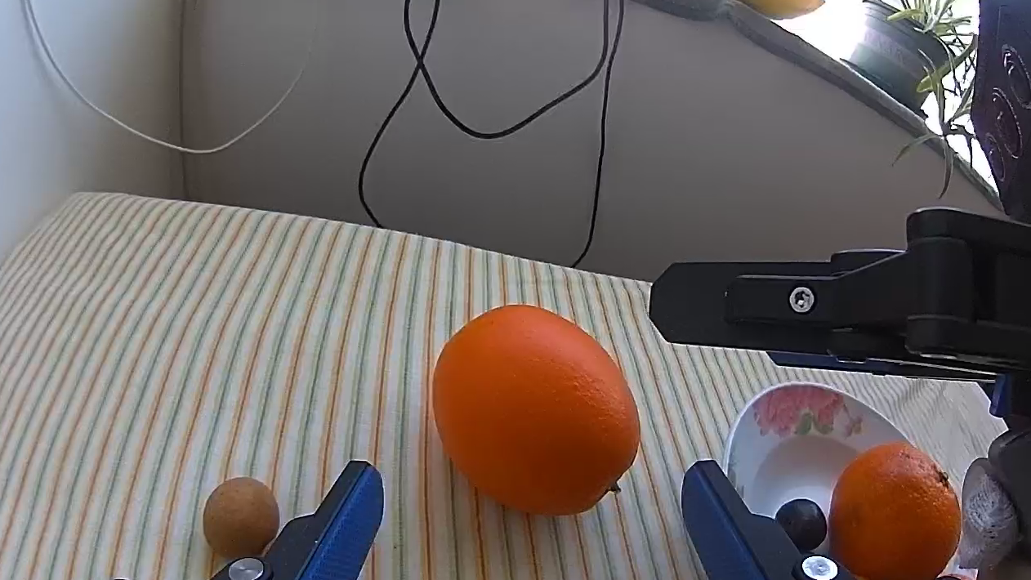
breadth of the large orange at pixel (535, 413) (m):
0.070
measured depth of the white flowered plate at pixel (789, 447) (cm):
21.3
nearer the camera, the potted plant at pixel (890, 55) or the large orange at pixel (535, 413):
large orange
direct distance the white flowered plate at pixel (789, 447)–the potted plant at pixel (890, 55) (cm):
52.1
